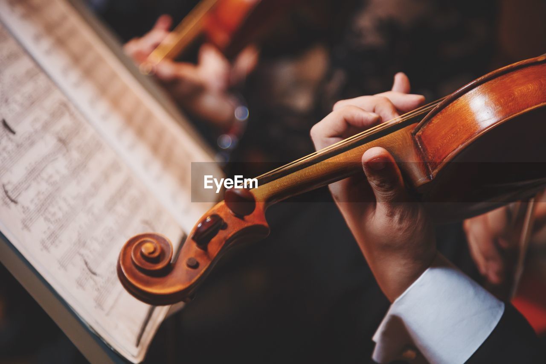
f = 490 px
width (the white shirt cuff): 9.0 centimeters
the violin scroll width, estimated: 4.1 centimeters
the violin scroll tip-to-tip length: 10.6 centimeters
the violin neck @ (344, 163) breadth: 2.4 centimeters
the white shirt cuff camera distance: 34.8 centimeters
